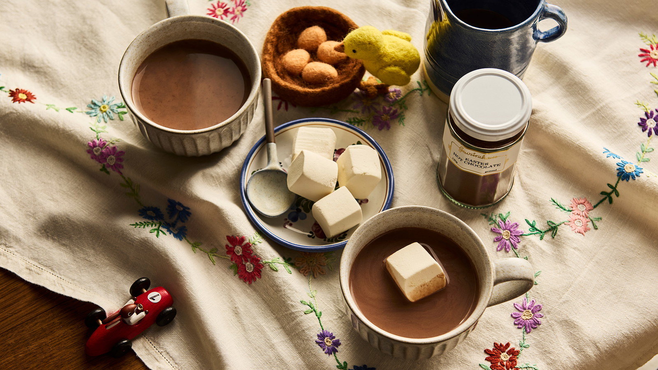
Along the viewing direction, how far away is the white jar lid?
558 millimeters
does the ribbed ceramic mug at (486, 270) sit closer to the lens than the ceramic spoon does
Yes
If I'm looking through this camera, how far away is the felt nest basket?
702 millimeters
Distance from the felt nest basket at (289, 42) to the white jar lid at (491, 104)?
217 millimeters
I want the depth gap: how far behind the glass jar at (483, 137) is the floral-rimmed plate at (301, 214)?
87 millimeters
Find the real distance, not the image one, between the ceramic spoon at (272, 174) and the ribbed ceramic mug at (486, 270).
194 millimeters
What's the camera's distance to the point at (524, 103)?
556 millimeters
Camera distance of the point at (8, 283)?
623 millimeters
